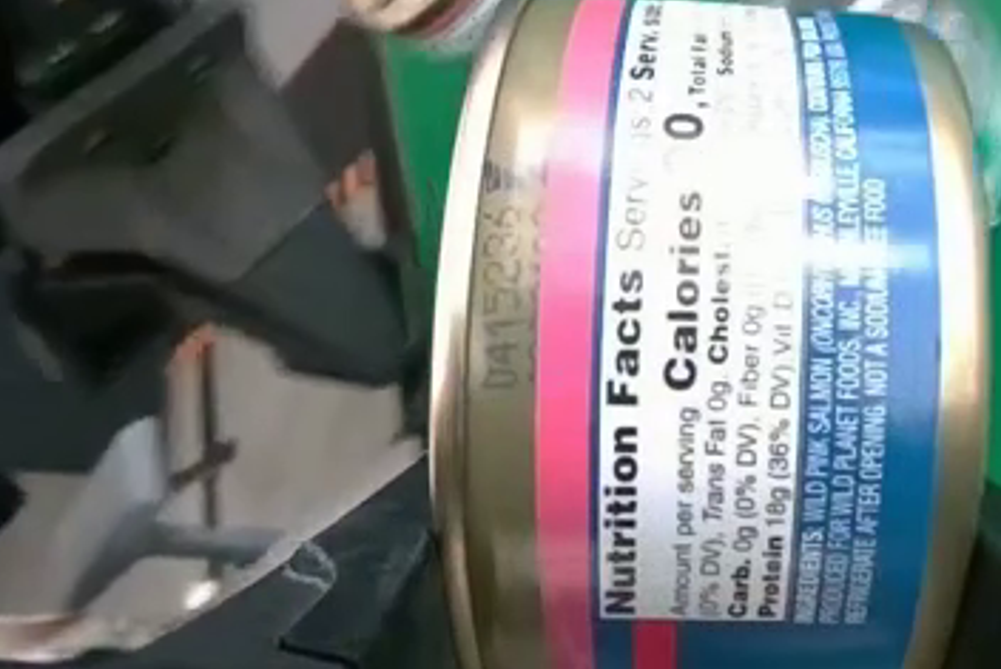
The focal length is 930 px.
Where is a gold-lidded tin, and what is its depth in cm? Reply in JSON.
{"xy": [712, 269], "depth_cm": 7.4}
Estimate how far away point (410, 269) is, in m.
0.343
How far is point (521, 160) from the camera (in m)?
0.078
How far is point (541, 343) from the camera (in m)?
0.074
